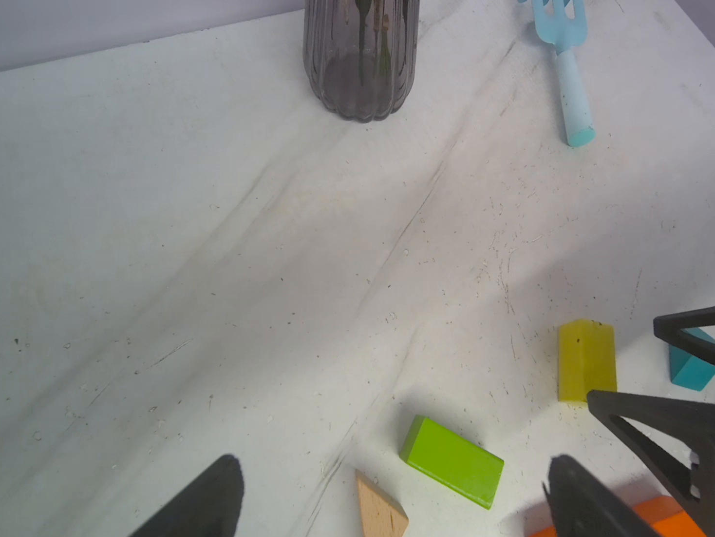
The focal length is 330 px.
tool-frame move to the tan triangle ... left by 12 millimetres, down by 117 millimetres, forward by 54 millimetres
